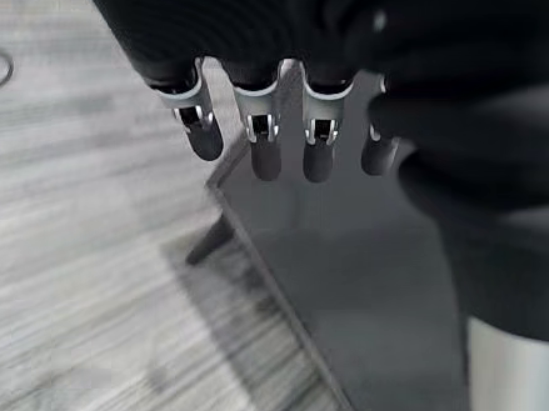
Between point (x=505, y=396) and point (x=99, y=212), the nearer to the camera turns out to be point (x=505, y=396).
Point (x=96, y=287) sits 0.583 m from the camera.
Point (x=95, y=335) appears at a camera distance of 0.555 m.
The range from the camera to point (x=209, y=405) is 0.587 m.
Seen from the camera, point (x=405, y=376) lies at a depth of 0.372 m.
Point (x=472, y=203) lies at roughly 0.067 m from the camera.
